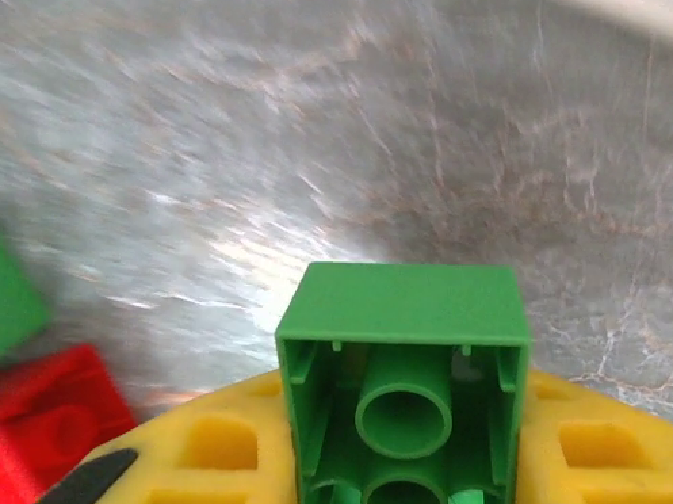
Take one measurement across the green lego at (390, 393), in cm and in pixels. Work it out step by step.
True size ~ 3.1 cm
Edge pixels: (285, 393), (523, 393)
Size in pixels = 523 - 285 = 238 px
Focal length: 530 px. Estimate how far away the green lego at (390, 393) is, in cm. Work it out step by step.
Distance from the camera = focal length * true size / size in pixels = 530 * 3.1 / 238 = 6.9 cm
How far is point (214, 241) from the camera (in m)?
0.128
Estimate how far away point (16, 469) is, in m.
0.113
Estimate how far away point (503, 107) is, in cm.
11.3
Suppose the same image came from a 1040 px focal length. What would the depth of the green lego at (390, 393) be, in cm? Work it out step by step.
Distance from the camera = focal length * true size / size in pixels = 1040 * 3.1 / 238 = 13.5 cm
